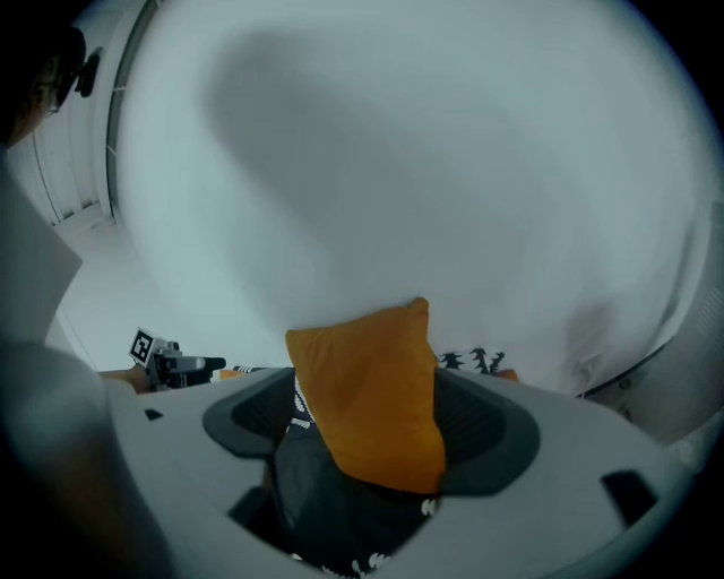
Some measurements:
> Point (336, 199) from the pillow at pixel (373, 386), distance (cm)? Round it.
32 cm
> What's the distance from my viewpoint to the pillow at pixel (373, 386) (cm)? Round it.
27 cm
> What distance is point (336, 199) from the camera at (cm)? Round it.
24 cm
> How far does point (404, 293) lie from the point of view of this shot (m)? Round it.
0.30 m
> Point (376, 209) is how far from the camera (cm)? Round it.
24 cm
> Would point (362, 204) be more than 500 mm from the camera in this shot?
no
